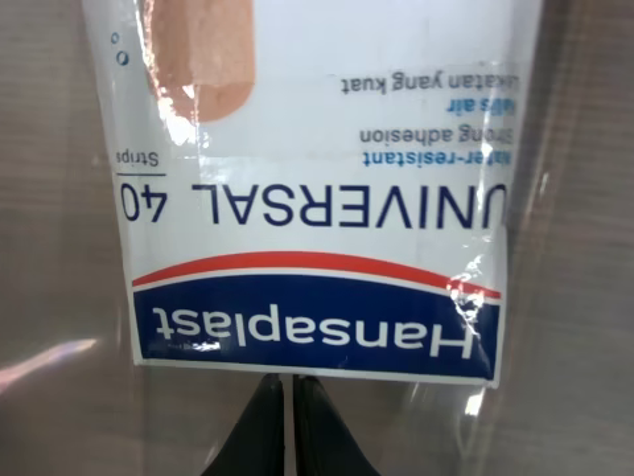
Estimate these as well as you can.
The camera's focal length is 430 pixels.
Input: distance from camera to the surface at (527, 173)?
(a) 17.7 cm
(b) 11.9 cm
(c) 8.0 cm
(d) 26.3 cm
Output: b
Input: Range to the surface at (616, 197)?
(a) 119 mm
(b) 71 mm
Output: a
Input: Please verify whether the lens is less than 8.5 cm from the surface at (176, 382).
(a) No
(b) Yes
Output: a
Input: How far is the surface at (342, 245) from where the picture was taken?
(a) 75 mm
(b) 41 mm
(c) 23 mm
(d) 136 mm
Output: d
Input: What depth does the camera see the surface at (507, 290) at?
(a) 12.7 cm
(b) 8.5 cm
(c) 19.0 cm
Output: a
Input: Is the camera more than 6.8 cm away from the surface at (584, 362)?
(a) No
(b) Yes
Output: b
